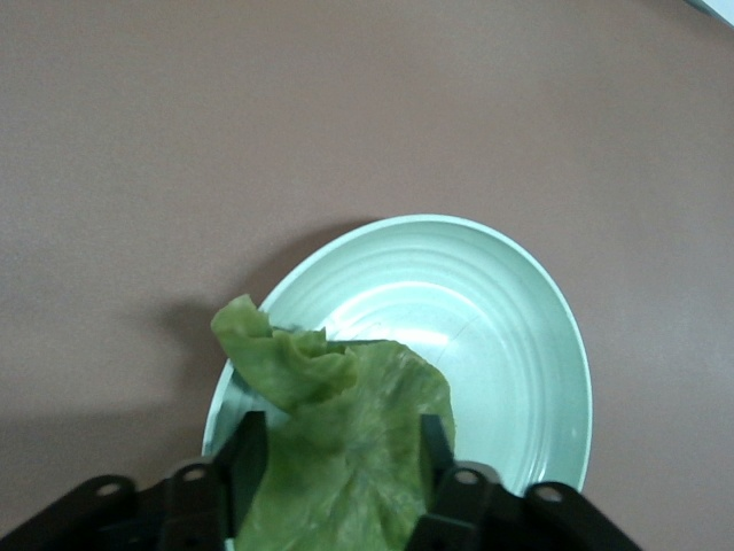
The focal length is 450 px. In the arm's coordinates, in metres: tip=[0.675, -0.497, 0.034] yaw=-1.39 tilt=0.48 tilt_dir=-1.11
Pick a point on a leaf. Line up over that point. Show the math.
Leaf: at (344, 425)
Spot straight below the gripper: (339, 446)
Error right in the picture ≈ 0.002 m
Error up in the picture ≈ 0.008 m
Picture right, in the arm's axes = (cos(yaw), sin(yaw)) = (cos(-1.39), sin(-1.39)) = (0.180, -0.984)
Picture up, in the arm's axes = (-sin(yaw), cos(yaw)) = (0.984, 0.180)
Move = error right · picture right + error up · picture up = 0.002 · (0.180, -0.984) + 0.008 · (0.984, 0.180) = (0.008, -0.001) m
Target = tip + move = (0.675, -0.497) + (0.008, -0.001) = (0.683, -0.498) m
Length of the move = √(0.008² + (-0.001)²) = 0.008 m
Lined up before the move (within 0.02 m)? 0.008 < 0.02, so yes
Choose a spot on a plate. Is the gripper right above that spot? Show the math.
Plate: at (505, 333)
Spot straight below the gripper: (339, 446)
Error right in the picture ≈ 0.099 m
Error up in the picture ≈ 0.036 m
Picture right, in the arm's axes = (cos(yaw), sin(yaw)) = (cos(-1.39), sin(-1.39)) = (0.180, -0.984)
Picture up, in the arm's axes = (-sin(yaw), cos(yaw)) = (0.984, 0.180)
Move = error right · picture right + error up · picture up = 0.099 · (0.180, -0.984) + 0.036 · (0.984, 0.180) = (0.053, -0.091) m
Target = tip + move = (0.675, -0.497) + (0.053, -0.091) = (0.728, -0.588) m
Length of the move = √(0.053² + (-0.091)²) = 0.105 m
Lined up (within 0.02 m)? 0.105 ≥ 0.02, so no
